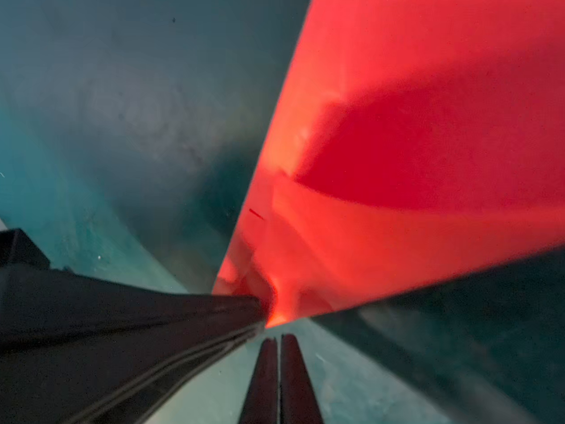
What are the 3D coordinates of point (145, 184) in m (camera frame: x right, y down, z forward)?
(-0.068, -0.013, 0.145)

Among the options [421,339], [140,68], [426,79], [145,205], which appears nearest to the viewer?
[426,79]

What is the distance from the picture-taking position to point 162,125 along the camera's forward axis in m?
0.12

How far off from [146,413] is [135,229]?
0.09 m

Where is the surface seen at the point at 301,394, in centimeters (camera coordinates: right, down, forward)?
(0.4, 3.9, 7.4)

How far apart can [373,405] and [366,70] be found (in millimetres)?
100

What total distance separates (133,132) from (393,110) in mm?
119

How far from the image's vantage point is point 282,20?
8.3 centimetres

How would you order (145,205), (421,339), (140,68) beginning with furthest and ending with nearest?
(145,205)
(140,68)
(421,339)

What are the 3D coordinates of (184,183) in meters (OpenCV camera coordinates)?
(-0.043, -0.012, 0.129)

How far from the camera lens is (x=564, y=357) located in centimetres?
7.4

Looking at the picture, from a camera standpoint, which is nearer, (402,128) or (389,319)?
(402,128)

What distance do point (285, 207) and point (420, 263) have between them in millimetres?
42

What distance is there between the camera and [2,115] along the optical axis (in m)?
0.23

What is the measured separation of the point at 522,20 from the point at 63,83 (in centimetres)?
20.4

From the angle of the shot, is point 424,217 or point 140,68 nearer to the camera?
point 424,217

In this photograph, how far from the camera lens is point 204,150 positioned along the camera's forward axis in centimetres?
11.6

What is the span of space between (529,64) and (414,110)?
2.1 centimetres

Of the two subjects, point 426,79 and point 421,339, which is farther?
point 421,339

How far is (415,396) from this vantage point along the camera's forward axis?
9.8 cm

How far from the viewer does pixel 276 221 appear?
10.4cm

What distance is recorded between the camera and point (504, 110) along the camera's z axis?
0.06m

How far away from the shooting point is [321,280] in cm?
10.2
